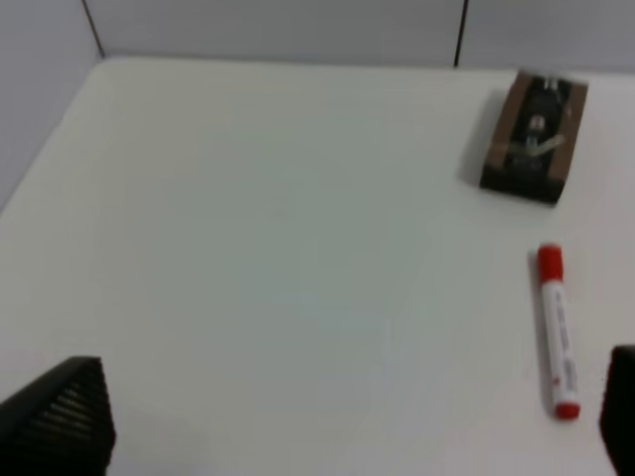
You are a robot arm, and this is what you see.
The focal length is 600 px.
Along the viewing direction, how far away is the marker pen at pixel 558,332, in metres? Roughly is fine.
About 0.42 m
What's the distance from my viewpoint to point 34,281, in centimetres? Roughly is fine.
About 47 cm
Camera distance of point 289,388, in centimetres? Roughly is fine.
About 40 cm
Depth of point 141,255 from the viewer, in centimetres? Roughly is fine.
About 48 cm
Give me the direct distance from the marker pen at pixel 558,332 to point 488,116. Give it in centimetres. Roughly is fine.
About 24 cm
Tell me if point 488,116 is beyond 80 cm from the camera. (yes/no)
No
